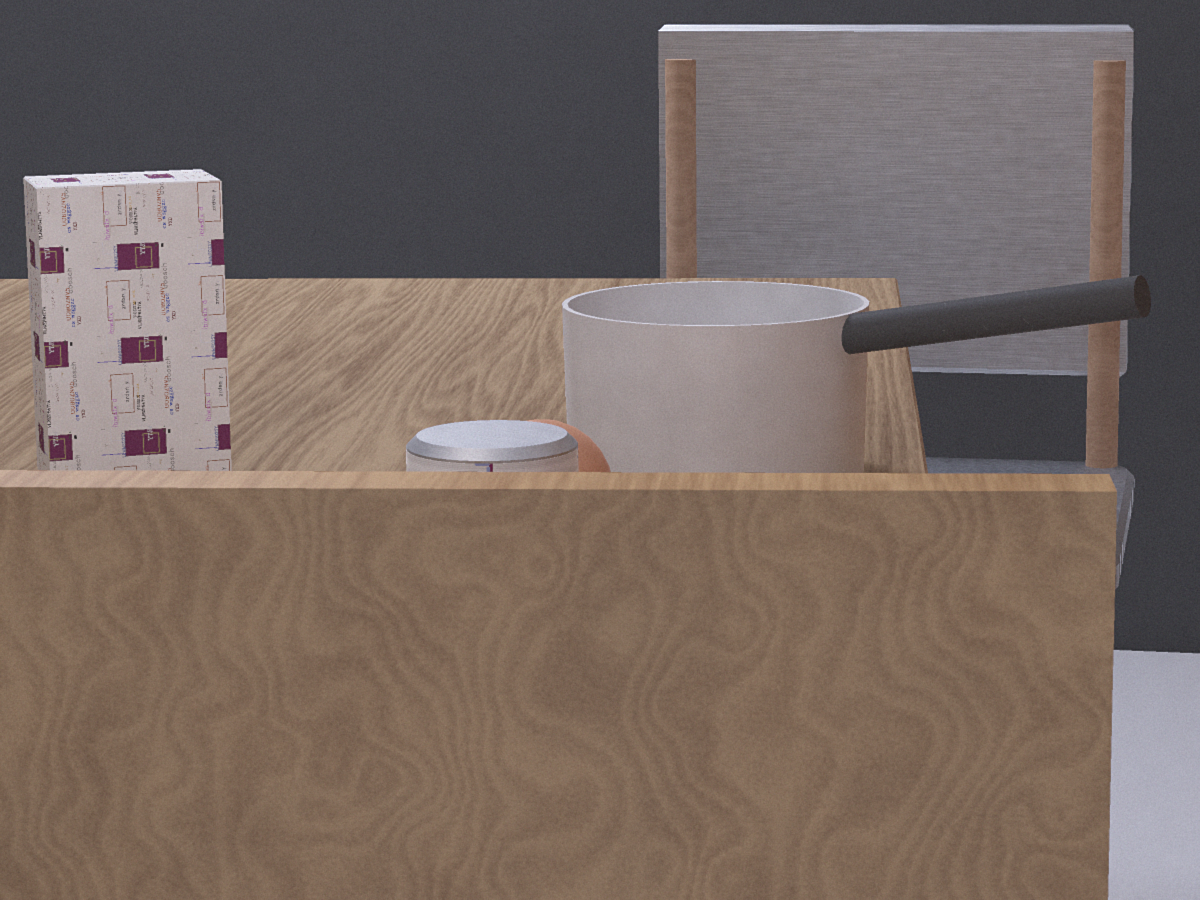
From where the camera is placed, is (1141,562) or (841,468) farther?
(1141,562)

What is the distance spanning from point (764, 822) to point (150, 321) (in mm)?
974

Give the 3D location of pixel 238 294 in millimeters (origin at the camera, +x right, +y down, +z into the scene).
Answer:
(-286, -123, 2416)

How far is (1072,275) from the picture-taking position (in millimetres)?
2707

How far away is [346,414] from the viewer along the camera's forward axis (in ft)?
6.218

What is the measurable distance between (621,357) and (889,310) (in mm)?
145

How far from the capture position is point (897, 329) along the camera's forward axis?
5.328 ft

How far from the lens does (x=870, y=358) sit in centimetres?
208.0

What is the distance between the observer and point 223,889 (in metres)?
0.738

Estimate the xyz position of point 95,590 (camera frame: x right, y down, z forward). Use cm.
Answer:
(-12.0, 3.3, 72.6)

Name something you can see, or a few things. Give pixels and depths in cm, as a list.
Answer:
- pot [770, 369]: 161.8 cm

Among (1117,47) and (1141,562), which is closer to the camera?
(1117,47)

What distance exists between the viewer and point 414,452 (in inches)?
45.69

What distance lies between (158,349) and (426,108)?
231.8 cm

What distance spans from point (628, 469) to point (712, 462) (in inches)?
1.89

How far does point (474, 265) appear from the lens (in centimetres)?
396.1

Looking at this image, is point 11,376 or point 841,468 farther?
point 11,376

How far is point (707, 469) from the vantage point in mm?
1627
